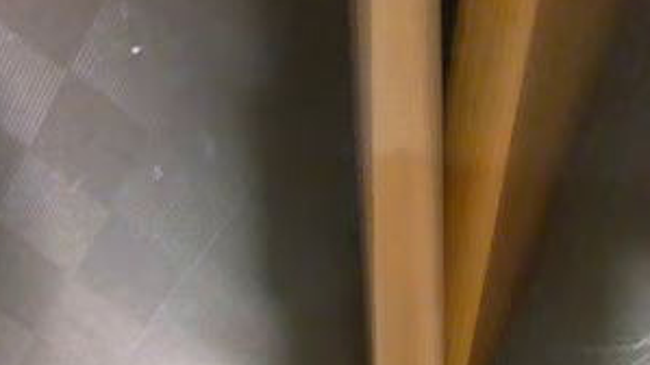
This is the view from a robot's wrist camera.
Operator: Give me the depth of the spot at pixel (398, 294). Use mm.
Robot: 80 millimeters
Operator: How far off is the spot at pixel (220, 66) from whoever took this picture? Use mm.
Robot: 84 millimeters
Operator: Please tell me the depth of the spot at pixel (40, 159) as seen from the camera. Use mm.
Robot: 95 millimeters
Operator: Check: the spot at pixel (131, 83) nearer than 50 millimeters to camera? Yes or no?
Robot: no
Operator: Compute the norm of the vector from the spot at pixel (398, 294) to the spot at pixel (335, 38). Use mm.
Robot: 30 millimeters
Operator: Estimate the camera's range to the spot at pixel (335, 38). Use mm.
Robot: 79 millimeters
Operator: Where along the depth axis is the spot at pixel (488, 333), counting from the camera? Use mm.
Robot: 84 millimeters
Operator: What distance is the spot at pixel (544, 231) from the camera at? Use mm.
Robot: 78 millimeters
